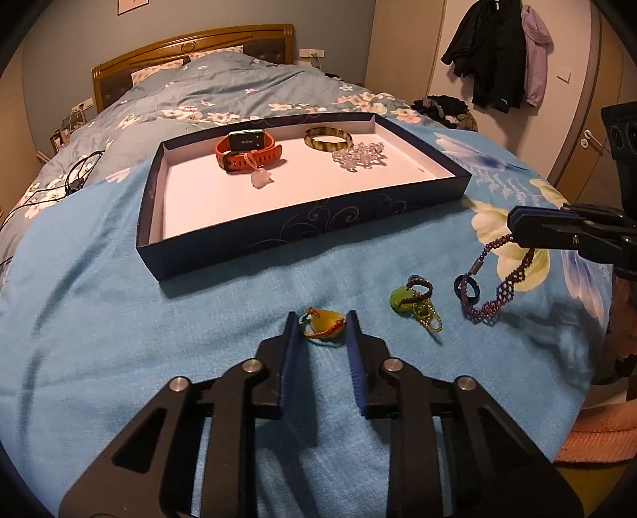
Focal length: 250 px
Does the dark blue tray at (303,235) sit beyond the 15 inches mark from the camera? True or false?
False.
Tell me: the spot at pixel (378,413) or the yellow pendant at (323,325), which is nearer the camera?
The spot at pixel (378,413).
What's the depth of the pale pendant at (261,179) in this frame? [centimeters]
21.1 centimeters.
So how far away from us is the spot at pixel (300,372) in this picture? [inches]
4.4 inches.
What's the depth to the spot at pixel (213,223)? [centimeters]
17.6 centimeters.
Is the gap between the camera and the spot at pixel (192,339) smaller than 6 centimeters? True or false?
False.
